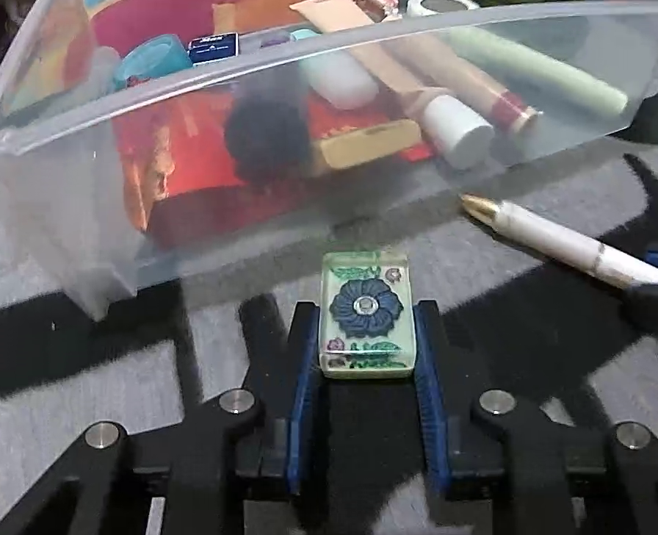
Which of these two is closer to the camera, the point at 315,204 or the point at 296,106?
the point at 296,106

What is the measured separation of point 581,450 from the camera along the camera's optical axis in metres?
0.07

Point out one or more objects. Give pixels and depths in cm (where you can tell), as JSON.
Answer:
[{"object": "clear plastic bin", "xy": [90, 236]}, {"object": "blue flower", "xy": [366, 313], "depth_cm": 12.4}]

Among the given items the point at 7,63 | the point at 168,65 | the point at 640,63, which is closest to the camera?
the point at 7,63

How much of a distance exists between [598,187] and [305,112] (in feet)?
0.42

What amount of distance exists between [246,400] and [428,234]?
9.4cm

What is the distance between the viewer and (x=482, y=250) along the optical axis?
0.15 meters

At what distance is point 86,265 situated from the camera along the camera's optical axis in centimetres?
12.3

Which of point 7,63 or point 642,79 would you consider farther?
point 642,79

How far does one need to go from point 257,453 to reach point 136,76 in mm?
179

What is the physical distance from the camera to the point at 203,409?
0.08 m

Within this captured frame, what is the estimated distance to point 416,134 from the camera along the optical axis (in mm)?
131

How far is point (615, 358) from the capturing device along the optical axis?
12.0 centimetres

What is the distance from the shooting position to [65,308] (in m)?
0.14

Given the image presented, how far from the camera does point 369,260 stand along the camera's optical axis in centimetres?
13.2

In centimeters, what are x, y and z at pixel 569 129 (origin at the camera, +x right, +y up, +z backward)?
(9.9, 5.4, -16.0)

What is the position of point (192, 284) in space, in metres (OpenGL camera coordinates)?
(-0.046, -0.007, -0.147)

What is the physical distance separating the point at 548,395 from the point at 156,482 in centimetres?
10.5
